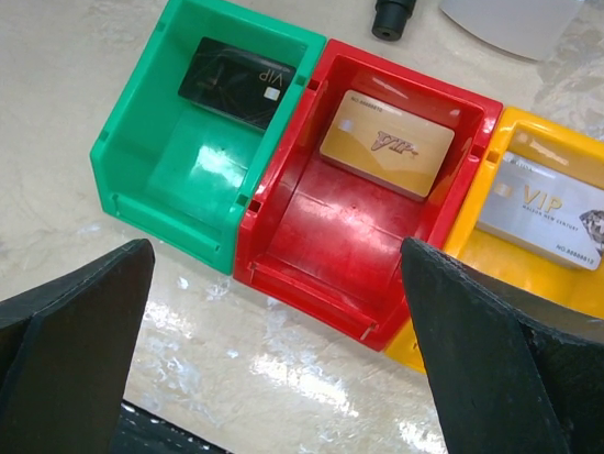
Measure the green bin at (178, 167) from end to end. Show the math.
Physical span ≈ 18.1 cm
Edge pixels: (151, 234), (244, 9)
Span in the image = √((244 − 151)² + (234 − 9)²) = 243 px
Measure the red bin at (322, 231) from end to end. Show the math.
Physical span ≈ 17.8 cm
Edge pixels: (304, 310), (419, 74)
Span in the image = √((419 − 304)² + (310 − 74)²) = 263 px
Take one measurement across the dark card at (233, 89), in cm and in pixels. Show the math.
Physical span ≈ 5.3 cm
Edge pixels: (224, 113), (248, 51)
Span in the image = √((248 − 224)² + (113 − 51)²) = 66 px
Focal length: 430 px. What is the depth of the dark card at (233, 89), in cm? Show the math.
Depth = focal length × physical span ÷ span in the image = 430 × 5.3 ÷ 66 = 34.5 cm
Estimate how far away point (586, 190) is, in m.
0.295
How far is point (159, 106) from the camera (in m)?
0.343
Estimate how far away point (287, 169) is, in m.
0.294
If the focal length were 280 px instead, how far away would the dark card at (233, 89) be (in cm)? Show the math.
Depth = focal length × physical span ÷ span in the image = 280 × 5.3 ÷ 66 = 22.5 cm
